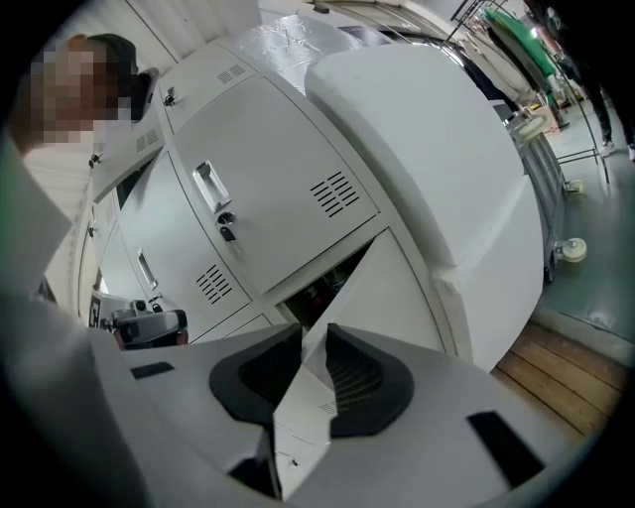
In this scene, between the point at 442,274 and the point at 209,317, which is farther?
the point at 209,317

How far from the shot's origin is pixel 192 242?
10.01 inches

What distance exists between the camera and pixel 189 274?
26.0 centimetres

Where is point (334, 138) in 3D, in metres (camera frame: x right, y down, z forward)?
(0.032, -0.209, 0.242)

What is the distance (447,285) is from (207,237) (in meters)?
0.47

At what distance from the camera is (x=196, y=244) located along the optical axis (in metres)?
0.26

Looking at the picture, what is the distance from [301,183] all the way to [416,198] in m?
0.20

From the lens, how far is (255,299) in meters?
0.27

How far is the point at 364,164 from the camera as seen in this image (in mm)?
249

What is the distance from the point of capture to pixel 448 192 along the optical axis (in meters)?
0.21

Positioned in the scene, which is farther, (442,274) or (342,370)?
(442,274)

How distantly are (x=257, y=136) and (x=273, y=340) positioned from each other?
32.3 centimetres

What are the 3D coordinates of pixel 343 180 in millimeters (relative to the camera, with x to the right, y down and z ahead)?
(46, -124, 250)

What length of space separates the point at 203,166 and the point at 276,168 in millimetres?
152

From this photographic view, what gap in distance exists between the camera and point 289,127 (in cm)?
23.5

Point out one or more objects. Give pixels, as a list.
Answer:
- door (397, 299)

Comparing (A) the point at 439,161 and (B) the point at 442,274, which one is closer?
(A) the point at 439,161

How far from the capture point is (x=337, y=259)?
0.860ft
